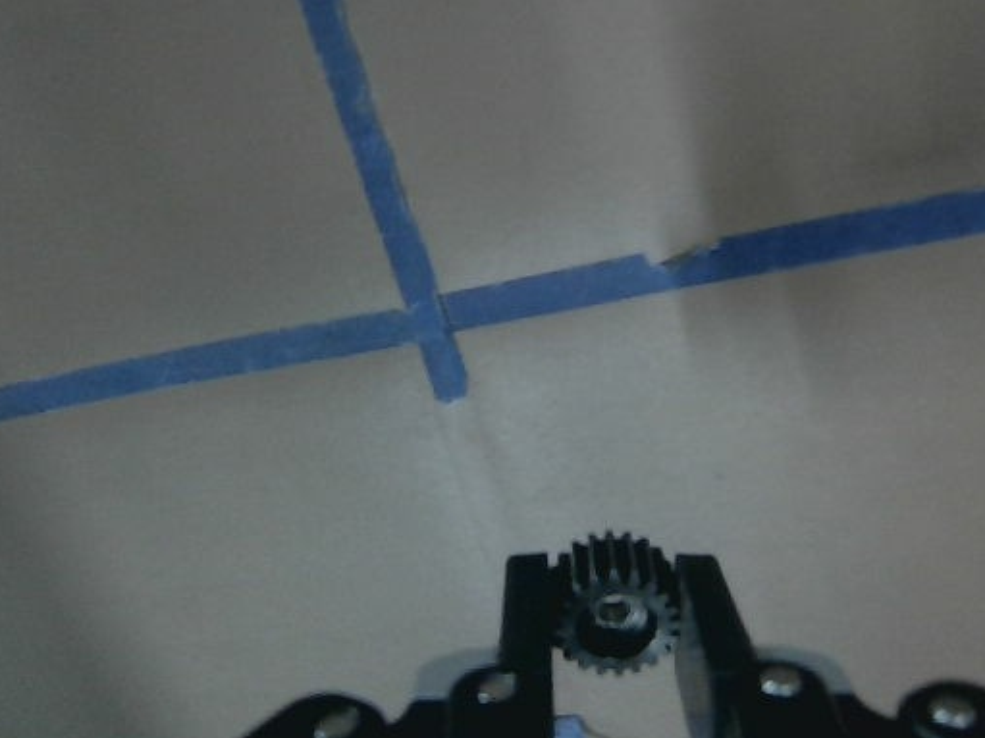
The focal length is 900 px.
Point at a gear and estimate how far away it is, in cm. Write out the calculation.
Position in the image: (615, 582)
Endpoints: (559, 603), (677, 603)
Span in the image = 677 - 559 = 118 px
True span: about 1.8 cm
Depth = focal length * true span / span in the image = 900 * 1.8 / 118 = 13.7 cm
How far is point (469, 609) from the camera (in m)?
0.232
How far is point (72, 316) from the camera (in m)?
0.227
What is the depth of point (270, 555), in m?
0.240
